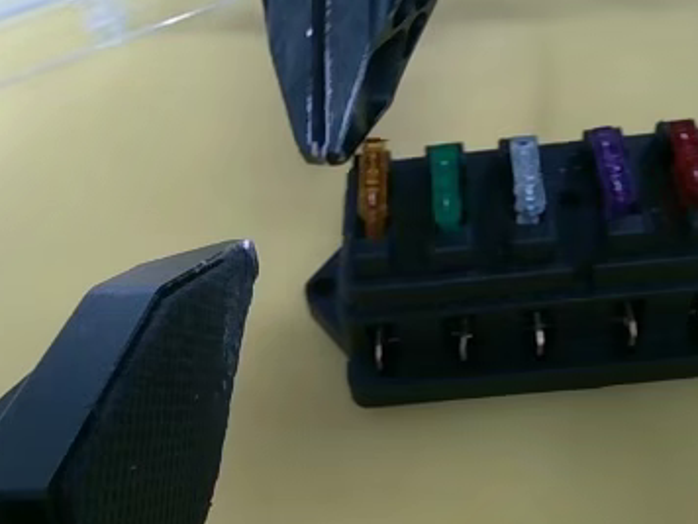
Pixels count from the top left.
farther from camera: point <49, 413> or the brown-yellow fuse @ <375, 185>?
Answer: brown-yellow fuse @ <375, 185>
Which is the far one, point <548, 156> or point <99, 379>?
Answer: point <548, 156>
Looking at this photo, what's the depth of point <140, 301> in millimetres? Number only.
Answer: 77
